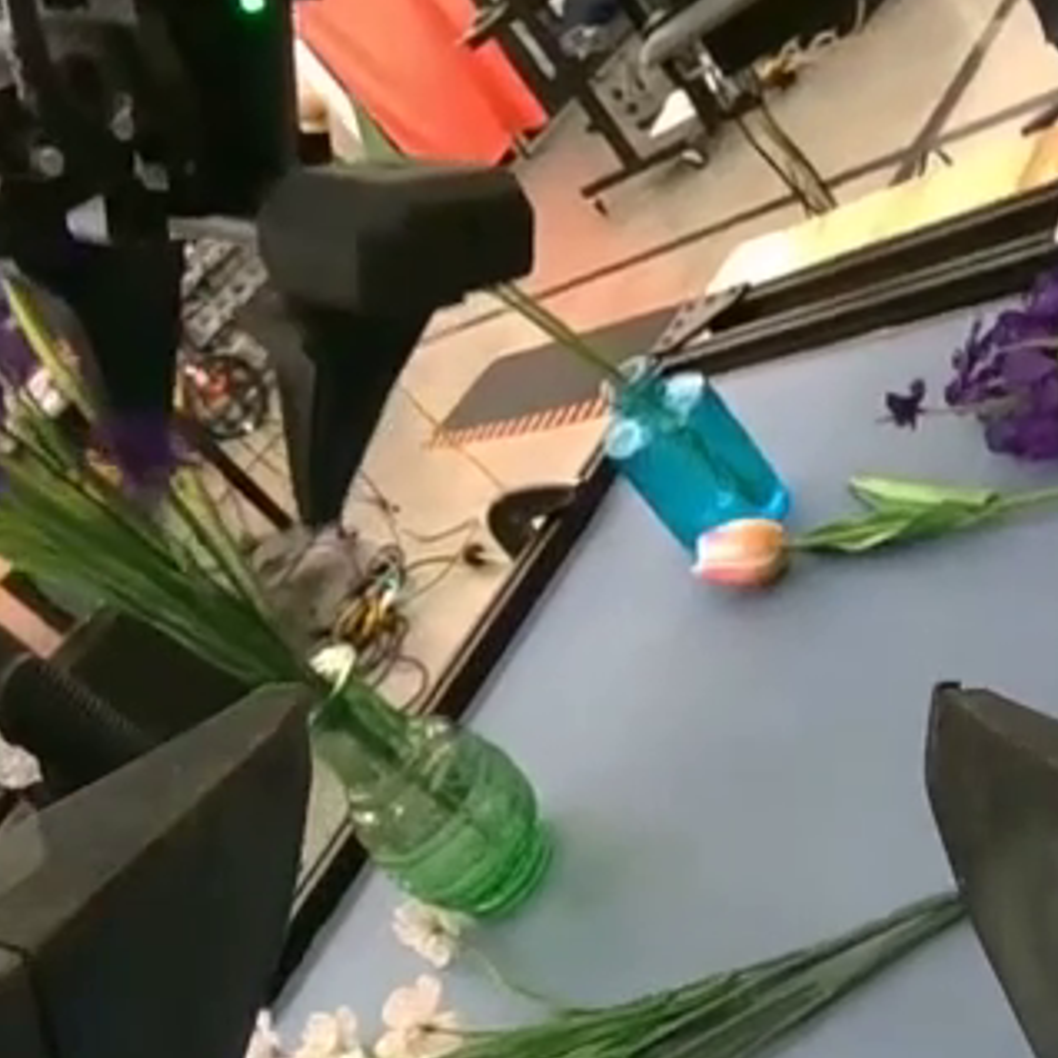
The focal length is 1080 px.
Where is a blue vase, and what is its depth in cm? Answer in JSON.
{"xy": [690, 460], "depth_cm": 54.4}
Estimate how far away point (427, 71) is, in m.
5.519
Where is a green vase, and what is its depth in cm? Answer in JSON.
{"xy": [437, 793], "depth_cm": 45.4}
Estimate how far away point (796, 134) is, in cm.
367.5
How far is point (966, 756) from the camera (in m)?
0.098
